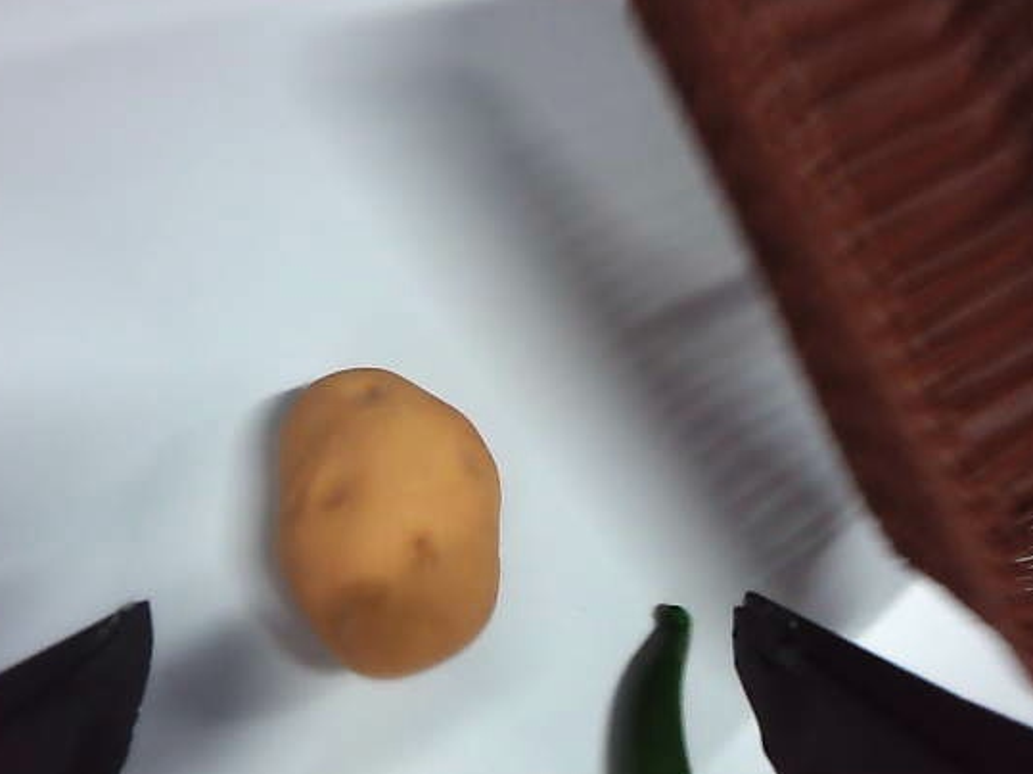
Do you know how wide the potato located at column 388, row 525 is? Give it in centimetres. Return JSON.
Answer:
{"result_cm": 6.3}
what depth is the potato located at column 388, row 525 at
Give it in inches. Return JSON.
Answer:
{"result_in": 8.9}
